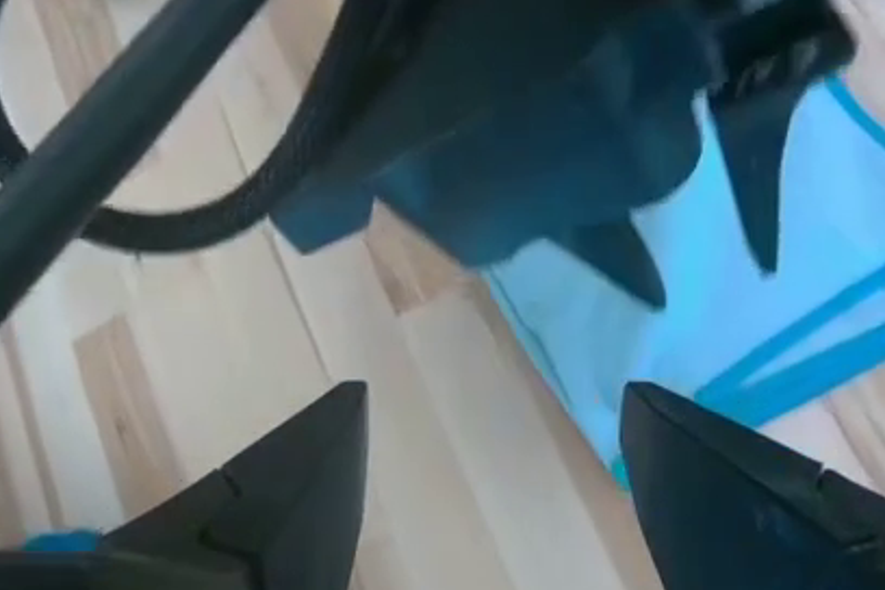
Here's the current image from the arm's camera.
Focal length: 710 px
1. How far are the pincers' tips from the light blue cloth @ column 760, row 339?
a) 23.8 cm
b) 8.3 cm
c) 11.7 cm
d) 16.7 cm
a
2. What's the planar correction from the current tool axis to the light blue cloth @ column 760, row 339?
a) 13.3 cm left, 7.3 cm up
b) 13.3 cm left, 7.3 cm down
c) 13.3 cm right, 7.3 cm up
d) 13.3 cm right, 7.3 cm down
d
